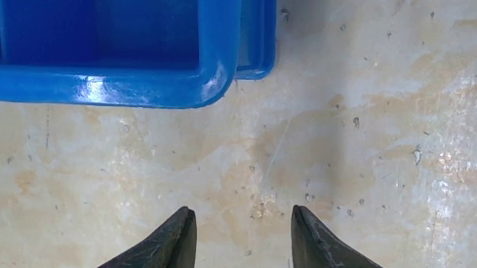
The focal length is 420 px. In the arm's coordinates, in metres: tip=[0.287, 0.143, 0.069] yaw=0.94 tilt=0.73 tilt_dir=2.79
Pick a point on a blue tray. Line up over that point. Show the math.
Blue tray: pixel (31, 29)
Spot straight below the gripper: (273, 180)
Offset right in the image ≈ -0.083 m
Offset up in the image ≈ 0.066 m
Image right, in the arm's axes = (cos(yaw), sin(yaw)) = (cos(0.94), sin(0.94)) = (0.590, 0.808)
Image up, in the arm's axes = (-sin(yaw), cos(yaw)) = (-0.808, 0.590)
Move = offset right * image right + offset up * image up = -0.083 * (0.590, 0.808) + 0.066 * (-0.808, 0.590) = (-0.102, -0.028) m
Target = tip + move = (0.287, 0.143) + (-0.102, -0.028) = (0.185, 0.115) m
Length of the move = sqrt((-0.102)^2 + (-0.028)^2) = 0.106 m
Already lined up (within 0.02 m)? 0.106 >= 0.02, so no
